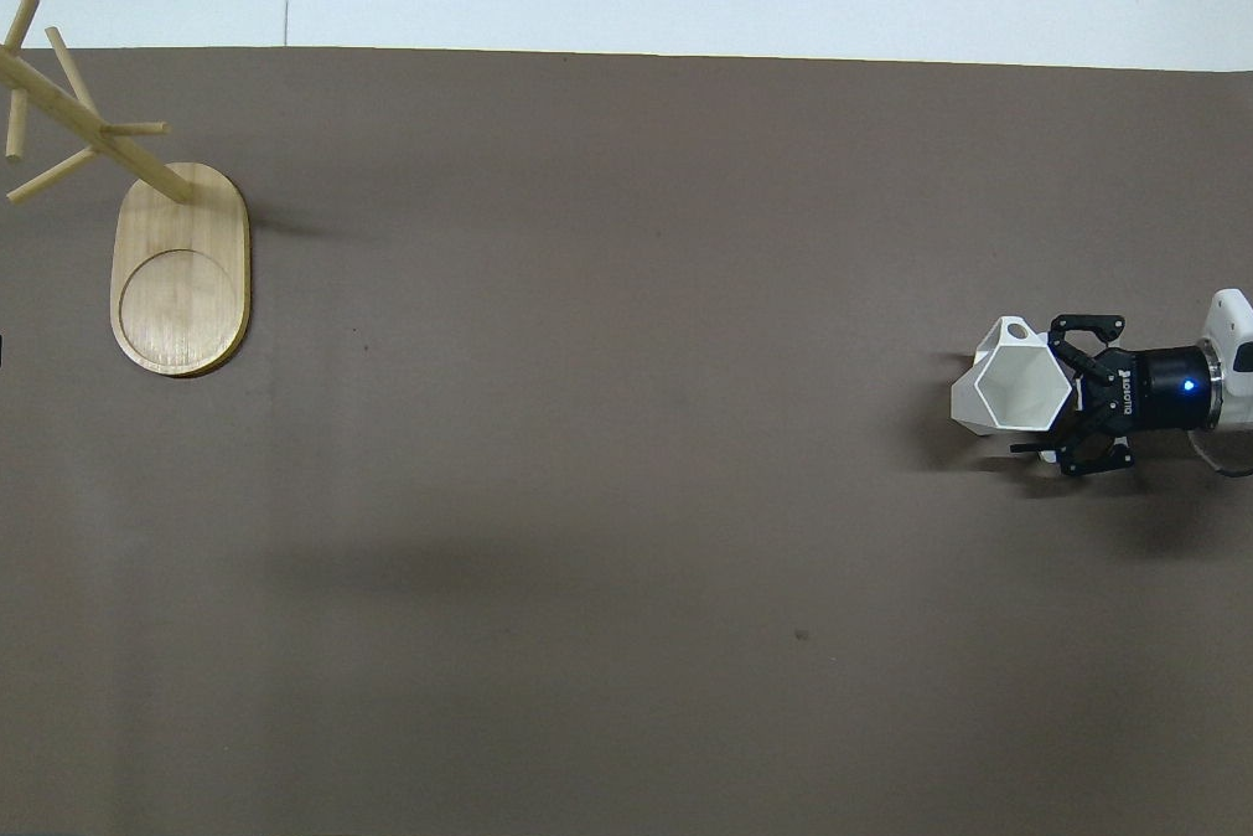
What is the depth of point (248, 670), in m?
0.818
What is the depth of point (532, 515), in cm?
84.5
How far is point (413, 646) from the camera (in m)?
0.836
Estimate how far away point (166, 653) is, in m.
0.828
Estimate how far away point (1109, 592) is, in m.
0.842
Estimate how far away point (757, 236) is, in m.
0.874
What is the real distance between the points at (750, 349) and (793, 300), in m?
0.069
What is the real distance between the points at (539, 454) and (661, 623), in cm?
20.7
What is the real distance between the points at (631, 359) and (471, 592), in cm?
28.3
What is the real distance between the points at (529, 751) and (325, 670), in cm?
21.7
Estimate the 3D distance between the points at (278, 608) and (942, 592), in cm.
66.0
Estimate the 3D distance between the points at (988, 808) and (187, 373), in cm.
89.8
